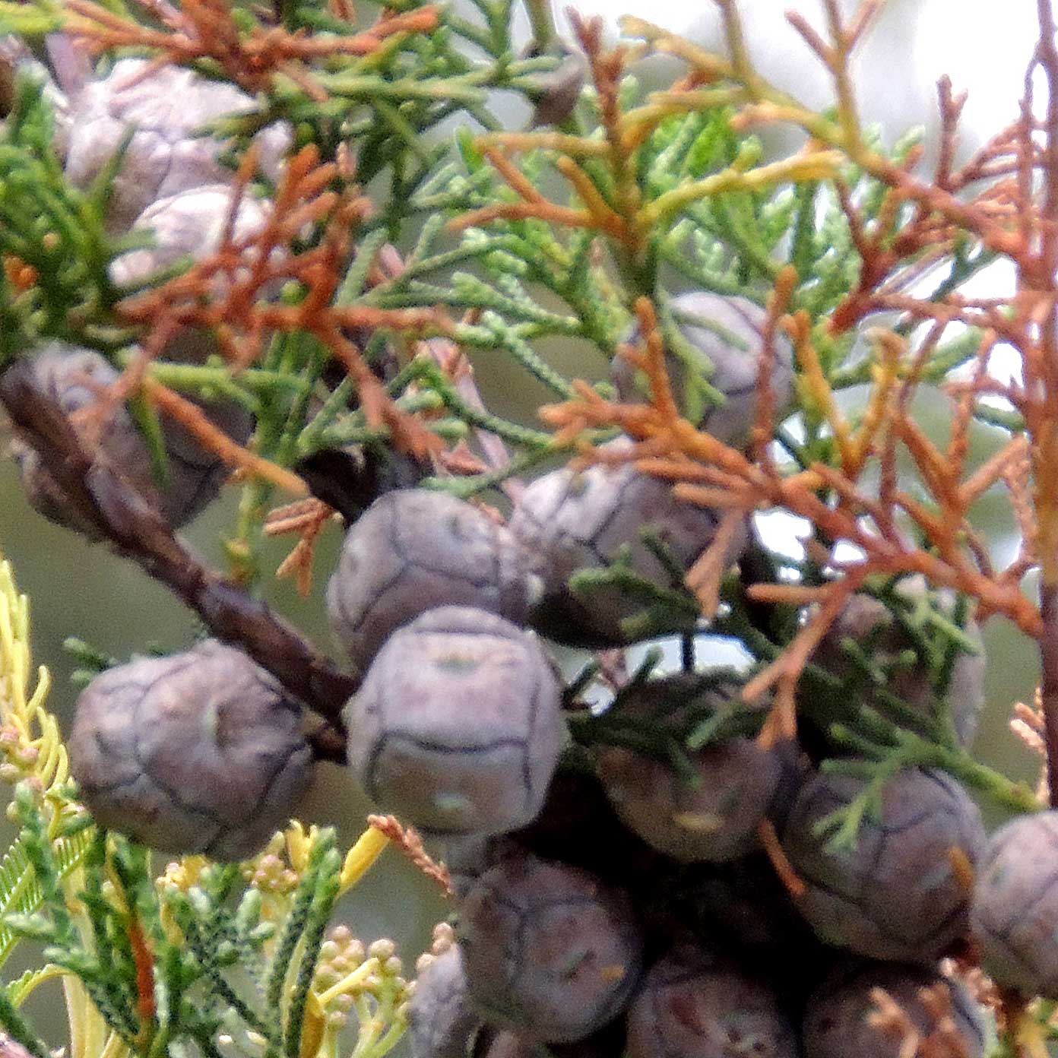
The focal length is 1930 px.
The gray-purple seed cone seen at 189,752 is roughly 0.013 m across.
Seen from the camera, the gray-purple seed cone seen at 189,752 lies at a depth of 0.099 m.
